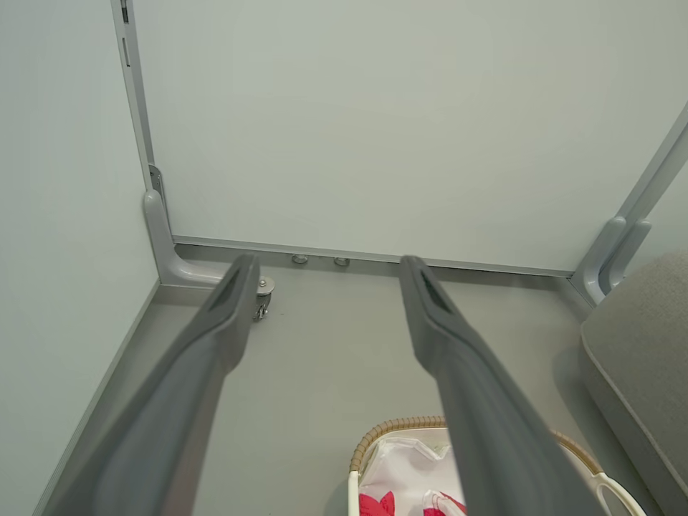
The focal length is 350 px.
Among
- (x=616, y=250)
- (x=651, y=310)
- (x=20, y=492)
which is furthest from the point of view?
(x=616, y=250)

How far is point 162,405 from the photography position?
6.0cm

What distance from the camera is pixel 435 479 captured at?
0.45 metres

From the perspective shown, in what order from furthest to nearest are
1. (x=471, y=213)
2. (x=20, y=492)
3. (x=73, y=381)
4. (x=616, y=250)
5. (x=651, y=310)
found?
(x=616, y=250), (x=471, y=213), (x=651, y=310), (x=73, y=381), (x=20, y=492)

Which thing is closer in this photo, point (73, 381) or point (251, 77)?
point (73, 381)

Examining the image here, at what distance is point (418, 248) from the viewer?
793 millimetres

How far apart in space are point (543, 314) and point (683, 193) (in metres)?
0.38

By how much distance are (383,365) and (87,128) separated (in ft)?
1.92

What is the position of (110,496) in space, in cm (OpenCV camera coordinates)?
(-3.4, 3.5, 4.7)

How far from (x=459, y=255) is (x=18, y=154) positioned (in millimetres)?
775

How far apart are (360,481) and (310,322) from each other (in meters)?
0.35

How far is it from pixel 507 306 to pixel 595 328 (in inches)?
9.65

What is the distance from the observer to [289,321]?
70.8 cm

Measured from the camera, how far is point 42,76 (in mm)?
284

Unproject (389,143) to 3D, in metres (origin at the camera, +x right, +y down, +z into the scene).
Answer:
(0.085, -0.212, 0.642)

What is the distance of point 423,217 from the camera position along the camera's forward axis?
748 mm

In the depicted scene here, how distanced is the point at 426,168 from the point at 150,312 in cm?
61.0

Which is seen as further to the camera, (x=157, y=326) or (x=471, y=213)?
(x=471, y=213)

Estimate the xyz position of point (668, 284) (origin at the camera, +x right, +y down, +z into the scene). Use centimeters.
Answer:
(45.9, 3.8, 50.7)

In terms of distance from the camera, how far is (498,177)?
27.59 inches

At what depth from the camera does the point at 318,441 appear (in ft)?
1.75

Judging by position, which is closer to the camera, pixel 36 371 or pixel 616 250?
pixel 36 371

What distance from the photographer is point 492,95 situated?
1.977 feet
